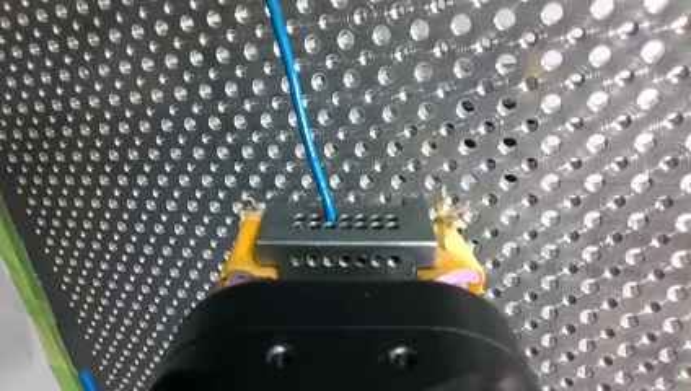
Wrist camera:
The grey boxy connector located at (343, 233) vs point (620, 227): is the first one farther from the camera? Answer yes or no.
no

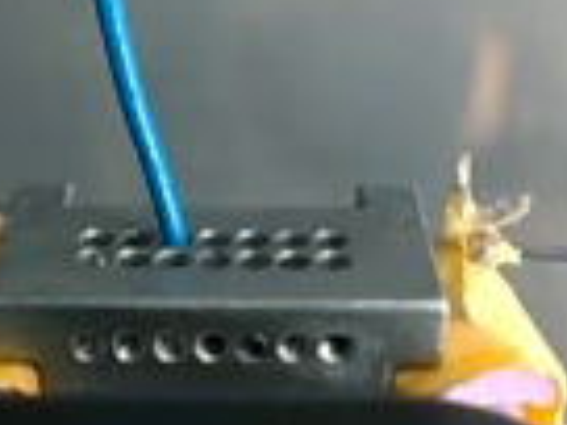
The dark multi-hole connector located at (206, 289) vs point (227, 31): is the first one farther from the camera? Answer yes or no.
no

